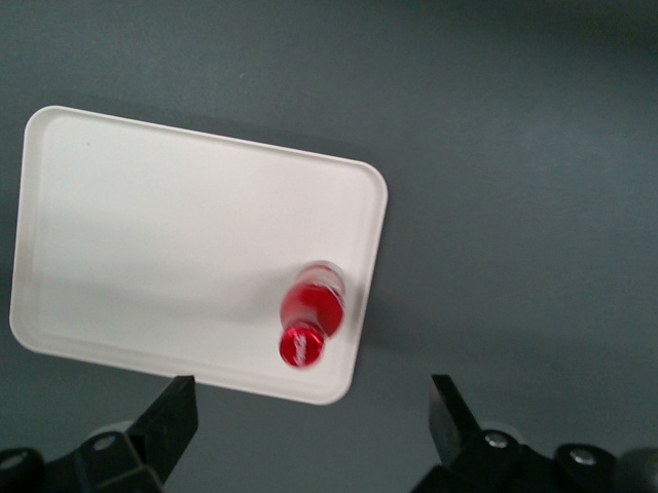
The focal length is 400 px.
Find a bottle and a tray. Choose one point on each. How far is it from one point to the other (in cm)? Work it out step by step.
Bottle: pixel (308, 312), depth: about 28.4 cm
Tray: pixel (153, 236), depth: about 42.6 cm
Gap across the image: about 18.6 cm
Depth gap = 42.6 - 28.4 = 14.2 cm
Distance = sqrt(gap across the image^2 + depth gap^2) = sqrt(18.6^2 + 14.2^2) = 23.4 cm
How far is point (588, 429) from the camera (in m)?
0.45
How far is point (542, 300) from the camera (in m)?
0.43
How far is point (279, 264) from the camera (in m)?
0.43
